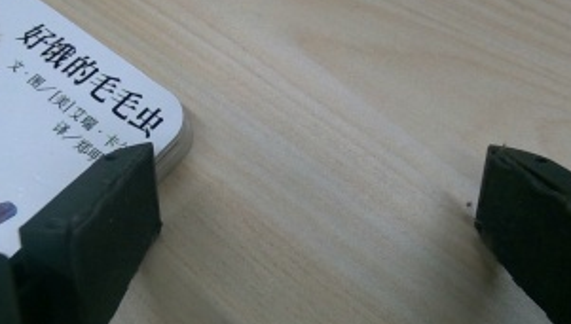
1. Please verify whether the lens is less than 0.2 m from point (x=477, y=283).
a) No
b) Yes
b)
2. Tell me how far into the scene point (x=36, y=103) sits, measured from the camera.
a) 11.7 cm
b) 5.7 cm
a)
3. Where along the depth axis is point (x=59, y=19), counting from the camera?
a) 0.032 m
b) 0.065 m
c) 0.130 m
c)
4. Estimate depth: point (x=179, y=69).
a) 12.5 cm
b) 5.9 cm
a)
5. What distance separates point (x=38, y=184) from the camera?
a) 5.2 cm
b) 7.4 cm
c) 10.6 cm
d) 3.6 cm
c)
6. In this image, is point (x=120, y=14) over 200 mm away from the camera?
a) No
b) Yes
a)
